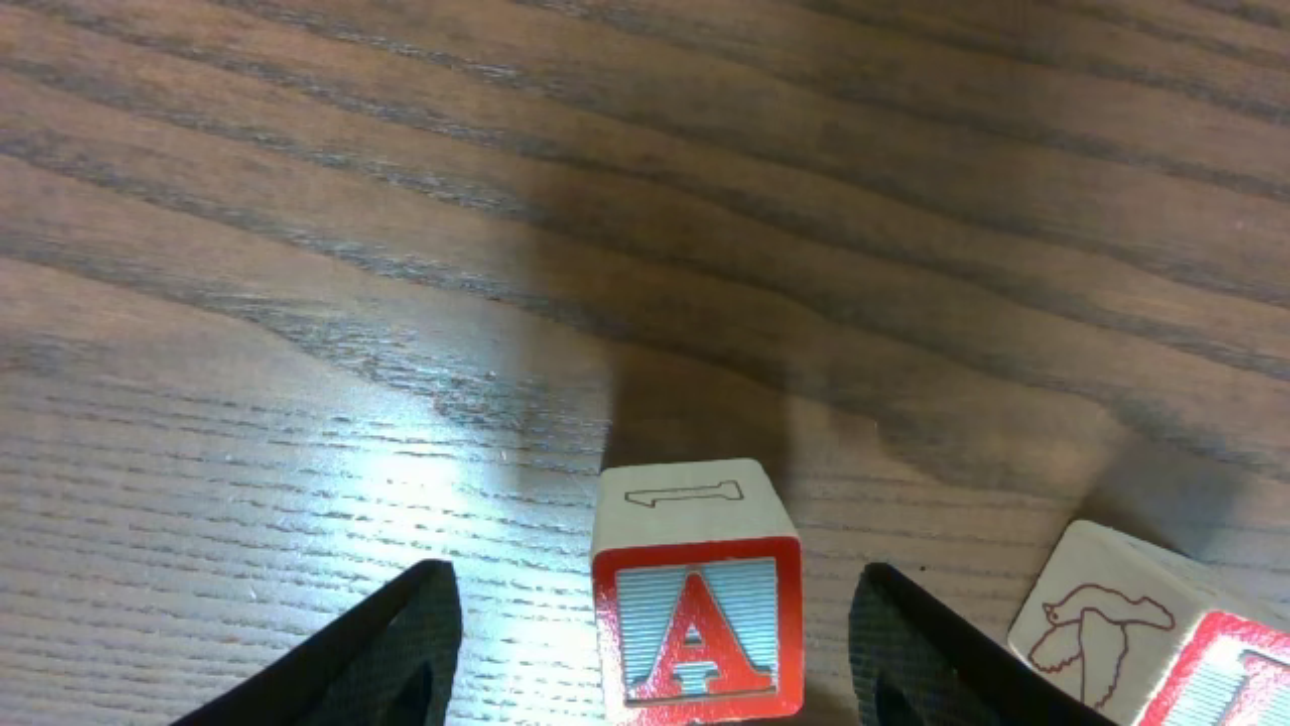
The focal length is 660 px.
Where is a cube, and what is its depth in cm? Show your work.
Position in the image: (696, 547)
Edge pixels: (595, 599), (800, 586)
Size in pixels = sqrt((800 - 595)^2 + (599 - 586)^2) = 205 px
True size: about 2.9 cm
Distance = focal length * true size / size in pixels = 660 * 2.9 / 205 = 9.3 cm
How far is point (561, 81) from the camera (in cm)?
10.5
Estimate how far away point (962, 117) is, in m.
0.108
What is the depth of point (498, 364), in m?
0.114
